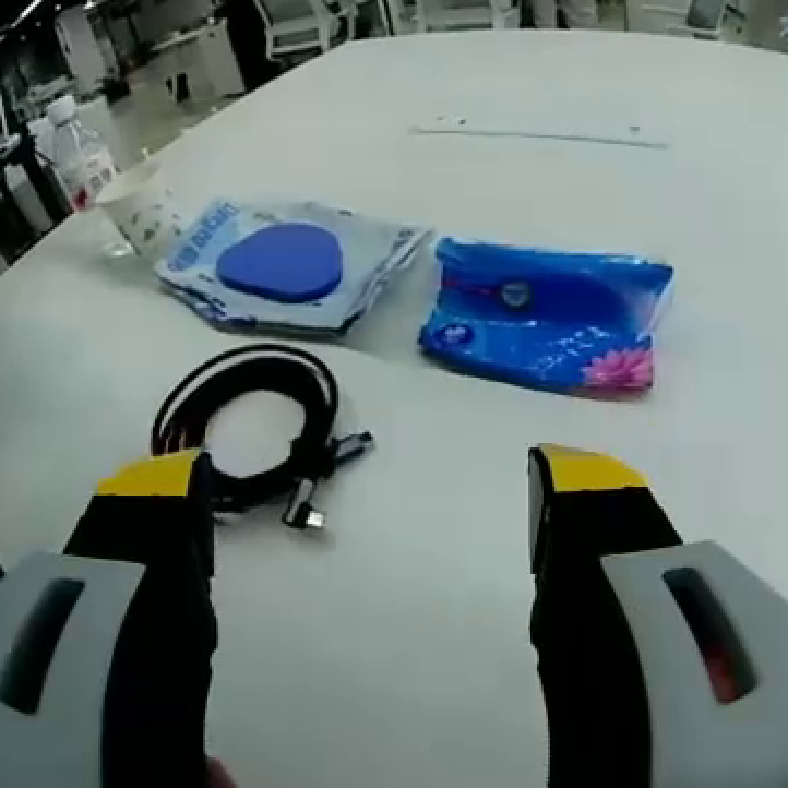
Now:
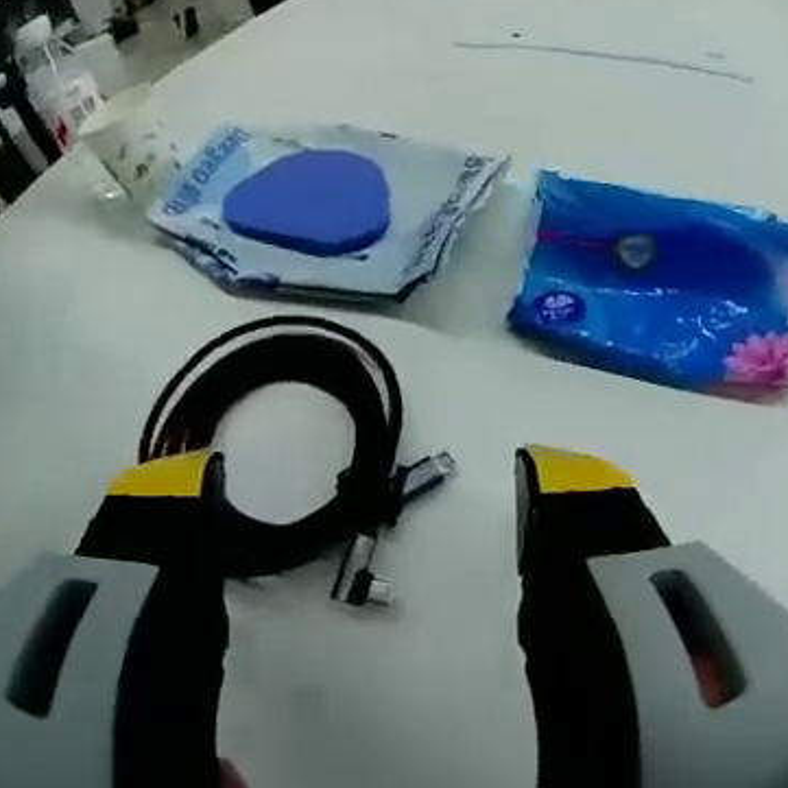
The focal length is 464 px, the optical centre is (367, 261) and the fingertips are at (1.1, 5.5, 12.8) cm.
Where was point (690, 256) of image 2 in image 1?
[559, 296]
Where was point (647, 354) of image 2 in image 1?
[522, 367]
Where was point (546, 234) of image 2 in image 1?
[449, 283]
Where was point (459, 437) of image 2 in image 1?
[377, 423]
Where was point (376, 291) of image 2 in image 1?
[325, 326]
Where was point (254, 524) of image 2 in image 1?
[224, 479]
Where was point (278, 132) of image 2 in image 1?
[259, 207]
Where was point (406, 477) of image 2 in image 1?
[338, 446]
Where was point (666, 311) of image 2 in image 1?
[539, 336]
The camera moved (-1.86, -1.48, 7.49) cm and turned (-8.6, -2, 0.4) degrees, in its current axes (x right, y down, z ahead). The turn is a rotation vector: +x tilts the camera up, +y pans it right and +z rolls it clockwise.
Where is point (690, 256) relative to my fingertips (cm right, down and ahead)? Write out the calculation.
Match in image 1: (559, 296)
Lens distortion: too large to triangulate
Depth by eye ≈ 14.8 cm
Right of the camera ≈ 12.5 cm
Down from the camera ≈ -0.2 cm
Offset = (right, down, depth) − fingertips = (12.5, -0.2, 14.8) − (1.1, 5.5, 12.8) = (11.4, -5.7, 2.0) cm
If I closed now, would that point be between the fingertips? no
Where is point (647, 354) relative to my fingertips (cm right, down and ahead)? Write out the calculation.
Match in image 1: (522, 367)
Lens distortion: too large to triangulate
Depth by eye ≈ 14.4 cm
Right of the camera ≈ 10.2 cm
Down from the camera ≈ 3.4 cm
Offset = (right, down, depth) − fingertips = (10.2, 3.4, 14.4) − (1.1, 5.5, 12.8) = (9.1, -2.1, 1.6) cm
If I closed now, would that point be between the fingertips? no
